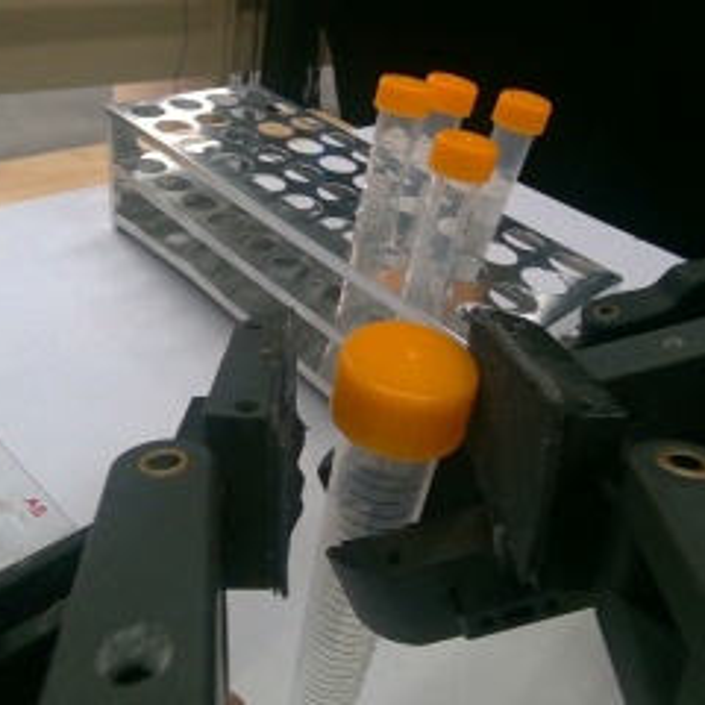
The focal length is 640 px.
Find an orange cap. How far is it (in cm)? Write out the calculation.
Location: (406, 374)
Opposite edges: (334, 374), (468, 407)
Size in pixels = √((468 - 334)² + (407 - 374)²) = 138 px
Physical size ≈ 1.9 cm
Distance = focal length · physical size / size in pixels = 640 · 1.9 / 138 = 8.8 cm
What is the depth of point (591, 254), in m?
0.445
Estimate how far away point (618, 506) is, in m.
0.067
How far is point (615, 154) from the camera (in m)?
1.038
